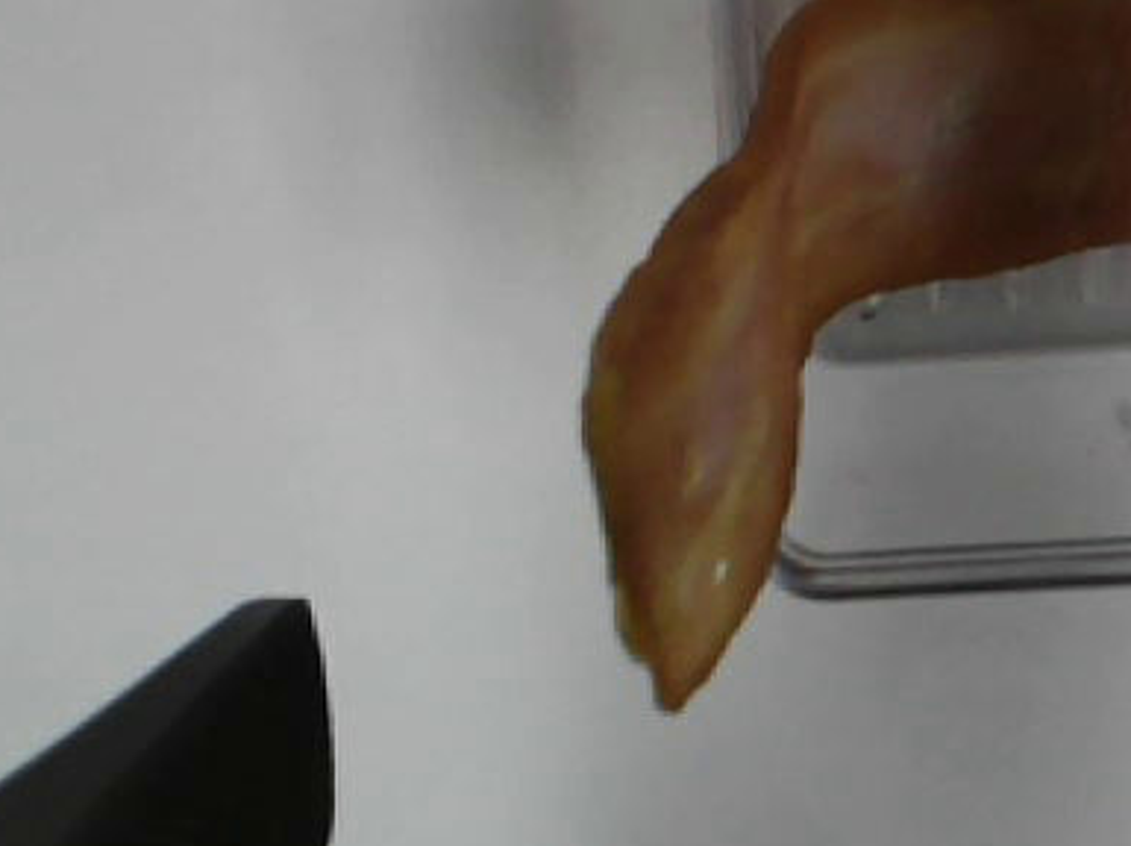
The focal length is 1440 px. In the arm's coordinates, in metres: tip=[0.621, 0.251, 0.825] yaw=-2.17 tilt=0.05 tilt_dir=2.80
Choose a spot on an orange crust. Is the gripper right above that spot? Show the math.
Orange crust: at (956, 121)
Spot straight below the gripper: (746, 559)
Gap right in the image ≈ 0.029 m
Gap up in the image ≈ 0.023 m
Image right, in the arm's axes = (cos(yaw), sin(yaw)) = (cos(-2.17), sin(-2.17)) = (-0.564, -0.826)
Image up, in the arm's axes = (-sin(yaw), cos(yaw)) = (0.826, -0.564)
Move = gap right × image right + gap up × image up = 0.029 × (-0.564, -0.826) + 0.023 × (0.826, -0.564) = (0.003, -0.037) m
New position = tip + move = (0.621, 0.251) + (0.003, -0.037) = (0.624, 0.214) m
Length of the move = √(0.003² + (-0.037)²) = 0.037 m
Lined up (within 0.02 m)? 0.037 ≥ 0.02, so no
